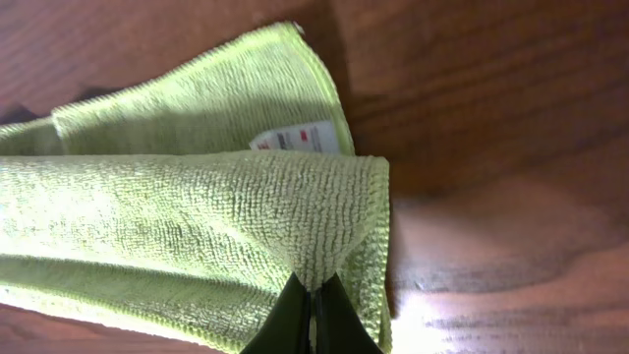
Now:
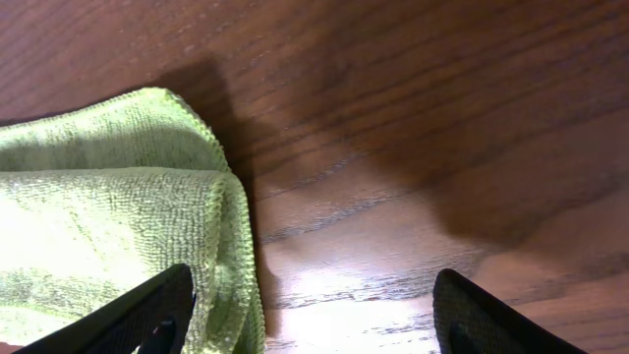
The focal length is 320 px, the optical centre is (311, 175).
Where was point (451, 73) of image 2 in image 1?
[562, 49]
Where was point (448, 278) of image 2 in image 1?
on the gripper
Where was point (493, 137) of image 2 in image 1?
[606, 123]
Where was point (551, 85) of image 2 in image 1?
out of view
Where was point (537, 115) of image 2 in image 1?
out of view
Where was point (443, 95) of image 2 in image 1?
[549, 75]
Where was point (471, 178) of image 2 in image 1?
[571, 168]
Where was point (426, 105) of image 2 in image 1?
[526, 85]
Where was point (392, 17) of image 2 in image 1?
out of view
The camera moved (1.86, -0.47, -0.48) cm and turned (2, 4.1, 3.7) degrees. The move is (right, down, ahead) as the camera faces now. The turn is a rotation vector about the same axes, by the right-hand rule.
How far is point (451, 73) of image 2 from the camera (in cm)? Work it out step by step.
In image 1: (562, 49)
Lens distortion: small
With the camera's turn undone = (562, 49) rotated by (-2, -4.1, -3.7) degrees = (516, 53)
Shift in x = 516 - 451 = 65 px
Pixels from centre = 516 - 311 = 205 px
Depth = (focal length * move right - pixels from centre * move ahead) / shift = (320 * 1.86 - 205 * (-0.48)) / 65 = (595.2 - (-98.4)) / 65 = 693.6 / 65 = 10.7 cm
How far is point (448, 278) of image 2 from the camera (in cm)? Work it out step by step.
In image 1: it moves with the camera, so can't triangulate
Depth: about 8.7 cm
